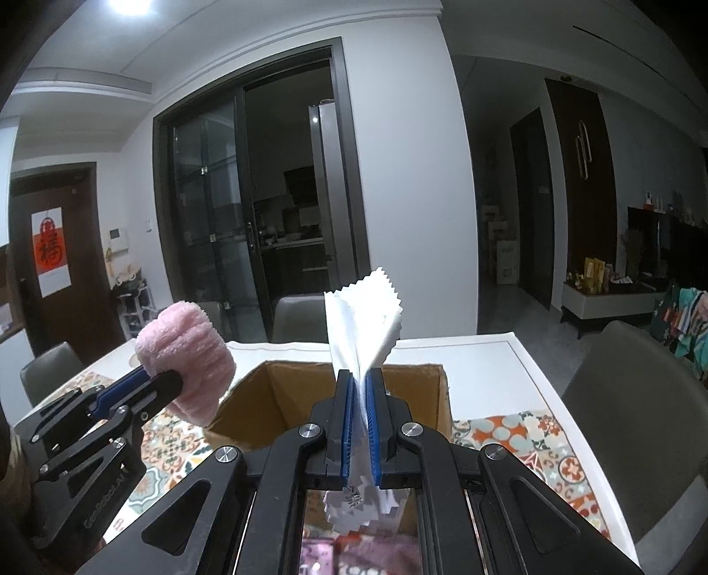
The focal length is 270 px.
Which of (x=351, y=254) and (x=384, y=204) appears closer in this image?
(x=384, y=204)

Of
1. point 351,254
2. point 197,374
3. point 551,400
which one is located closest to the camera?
point 197,374

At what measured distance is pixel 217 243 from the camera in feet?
5.557

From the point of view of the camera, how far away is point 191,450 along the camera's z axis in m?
0.355

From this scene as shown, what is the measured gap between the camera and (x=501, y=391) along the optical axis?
0.429 meters

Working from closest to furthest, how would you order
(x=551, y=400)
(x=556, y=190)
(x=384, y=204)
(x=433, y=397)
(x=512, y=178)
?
(x=433, y=397) → (x=551, y=400) → (x=384, y=204) → (x=556, y=190) → (x=512, y=178)

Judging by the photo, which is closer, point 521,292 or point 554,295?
point 554,295

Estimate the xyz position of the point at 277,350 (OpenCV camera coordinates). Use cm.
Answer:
(-21.4, 12.1, 70.0)

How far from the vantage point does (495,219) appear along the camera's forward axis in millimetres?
3251

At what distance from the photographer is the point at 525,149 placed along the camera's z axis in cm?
226.6

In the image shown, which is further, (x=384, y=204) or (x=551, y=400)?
(x=384, y=204)

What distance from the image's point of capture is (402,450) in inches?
2.96

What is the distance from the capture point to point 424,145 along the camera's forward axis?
1.189m

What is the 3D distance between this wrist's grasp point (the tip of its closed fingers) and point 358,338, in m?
0.023

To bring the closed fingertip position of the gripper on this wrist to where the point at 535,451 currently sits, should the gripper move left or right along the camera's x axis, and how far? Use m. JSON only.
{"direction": "right", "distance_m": 0.249}

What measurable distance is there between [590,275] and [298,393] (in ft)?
7.853

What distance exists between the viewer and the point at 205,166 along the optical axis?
1.515 meters

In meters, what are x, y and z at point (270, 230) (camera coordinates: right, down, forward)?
(-1.284, -1.086, 3.759)

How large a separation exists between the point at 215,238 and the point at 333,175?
924 millimetres

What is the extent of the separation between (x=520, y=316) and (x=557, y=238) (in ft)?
2.795

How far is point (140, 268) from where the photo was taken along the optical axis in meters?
1.758

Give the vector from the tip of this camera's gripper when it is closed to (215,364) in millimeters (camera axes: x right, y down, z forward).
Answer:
(-92, 1, 25)

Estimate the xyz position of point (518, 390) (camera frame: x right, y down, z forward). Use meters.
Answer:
(0.292, 0.157, 0.418)

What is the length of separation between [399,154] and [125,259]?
7.702 feet

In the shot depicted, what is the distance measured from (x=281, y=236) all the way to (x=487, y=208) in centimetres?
293.9

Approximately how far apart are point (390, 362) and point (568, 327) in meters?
2.246

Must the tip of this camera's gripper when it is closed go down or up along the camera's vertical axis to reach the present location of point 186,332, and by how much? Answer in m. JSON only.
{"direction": "up", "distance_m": 0.019}
